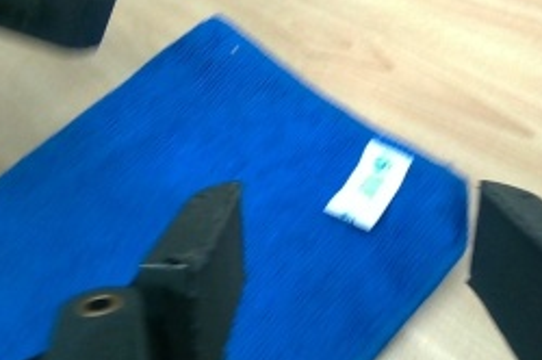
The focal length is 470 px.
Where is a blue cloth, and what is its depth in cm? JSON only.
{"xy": [211, 120], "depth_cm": 20.8}
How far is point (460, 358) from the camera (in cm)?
15.7
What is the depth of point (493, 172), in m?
0.196
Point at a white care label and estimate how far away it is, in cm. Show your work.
Location: (360, 202)
Edges: (352, 173), (390, 199)
Span in pixels = sqrt((390 - 352)^2 + (199 - 173)^2) = 46 px
True span ≈ 1.9 cm
Depth = focal length * true span / span in pixels = 470 * 1.9 / 46 = 19.4 cm
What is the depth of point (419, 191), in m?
0.179
